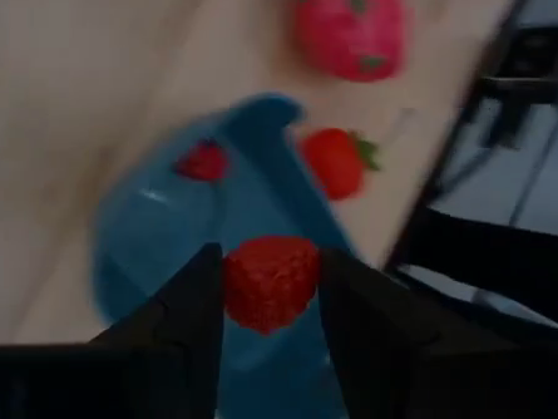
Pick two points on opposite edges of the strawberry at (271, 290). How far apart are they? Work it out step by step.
True span ≈ 2.3 cm
Edges: (271, 236), (271, 331)
Apparent span = 331 − 236 = 95 px
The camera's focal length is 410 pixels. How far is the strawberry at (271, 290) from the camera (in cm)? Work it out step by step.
Depth = focal length × true span ÷ apparent span = 410 × 2.3 ÷ 95 = 9.9 cm
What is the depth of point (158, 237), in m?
0.197
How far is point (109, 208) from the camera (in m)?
0.183
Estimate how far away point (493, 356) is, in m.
0.043
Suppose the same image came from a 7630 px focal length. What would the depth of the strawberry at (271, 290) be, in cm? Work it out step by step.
Depth = focal length × true span ÷ apparent span = 7630 × 2.3 ÷ 95 = 184.7 cm
